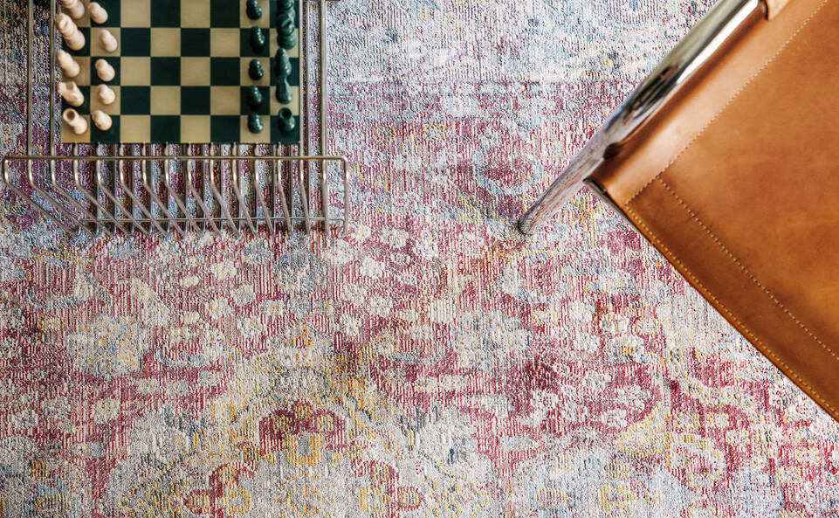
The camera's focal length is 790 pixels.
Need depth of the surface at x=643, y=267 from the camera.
124.4 cm, roughly.
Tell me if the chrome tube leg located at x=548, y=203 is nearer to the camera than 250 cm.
Yes.
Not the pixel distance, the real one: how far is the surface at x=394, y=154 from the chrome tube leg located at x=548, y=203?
Looks like 26.7 cm.
